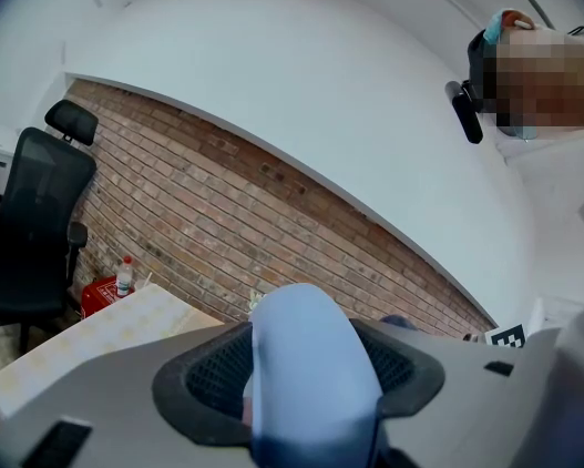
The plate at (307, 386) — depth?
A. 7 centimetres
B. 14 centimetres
A.

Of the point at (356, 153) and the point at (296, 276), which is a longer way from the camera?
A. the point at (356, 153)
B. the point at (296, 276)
B.

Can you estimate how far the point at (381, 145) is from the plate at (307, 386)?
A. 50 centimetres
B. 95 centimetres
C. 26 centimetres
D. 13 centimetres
B.

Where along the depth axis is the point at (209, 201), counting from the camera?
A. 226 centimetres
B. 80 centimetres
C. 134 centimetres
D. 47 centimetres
B.

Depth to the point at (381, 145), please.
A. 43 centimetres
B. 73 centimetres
B.

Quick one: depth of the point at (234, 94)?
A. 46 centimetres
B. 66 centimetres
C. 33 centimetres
B.

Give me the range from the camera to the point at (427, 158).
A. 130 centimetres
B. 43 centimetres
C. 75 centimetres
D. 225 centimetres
C.

